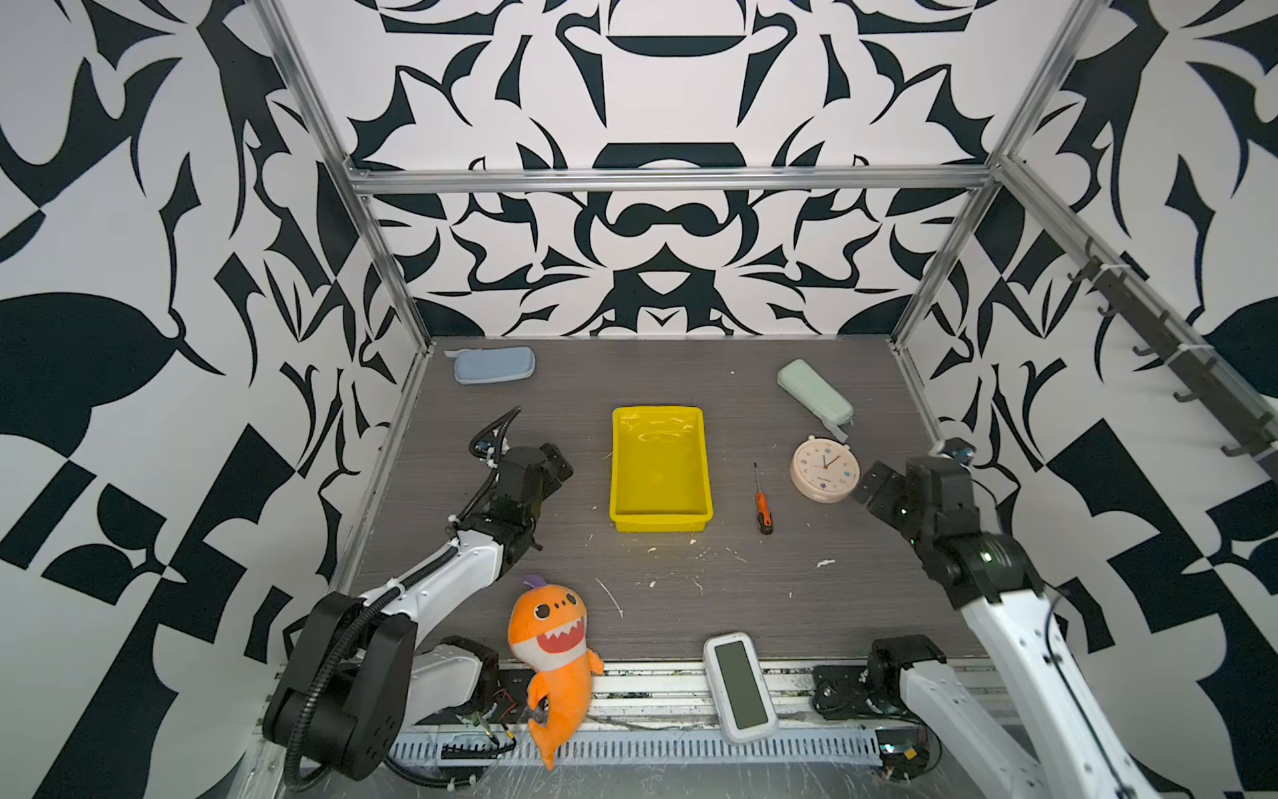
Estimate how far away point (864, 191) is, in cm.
99.3
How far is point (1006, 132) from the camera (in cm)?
89.0
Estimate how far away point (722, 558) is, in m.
0.891
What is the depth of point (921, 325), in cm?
120.1
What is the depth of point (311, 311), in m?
0.870
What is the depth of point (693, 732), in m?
0.725
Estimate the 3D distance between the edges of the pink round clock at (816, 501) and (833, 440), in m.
0.134
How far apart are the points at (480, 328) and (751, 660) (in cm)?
94.2
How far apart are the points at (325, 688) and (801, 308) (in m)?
1.137
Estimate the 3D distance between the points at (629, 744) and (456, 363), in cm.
81.9
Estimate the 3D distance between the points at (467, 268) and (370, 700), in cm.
90.5
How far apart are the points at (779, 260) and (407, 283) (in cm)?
84.7
